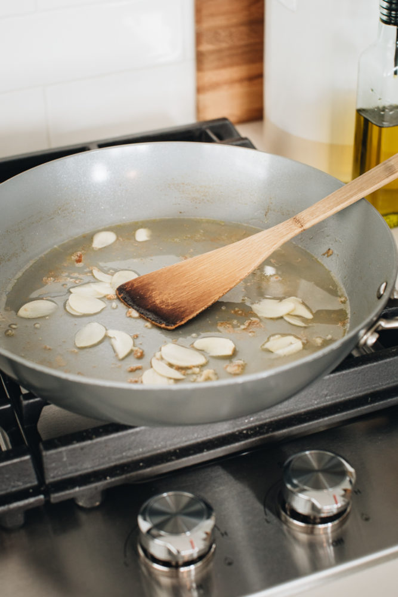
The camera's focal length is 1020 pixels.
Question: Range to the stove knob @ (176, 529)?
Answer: 53.8 cm

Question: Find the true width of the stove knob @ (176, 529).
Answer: 4.2 cm

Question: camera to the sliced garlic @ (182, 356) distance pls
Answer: 65.3 cm

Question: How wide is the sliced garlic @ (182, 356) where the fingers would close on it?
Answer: 1.3 cm

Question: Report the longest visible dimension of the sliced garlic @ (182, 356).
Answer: 3.0 cm

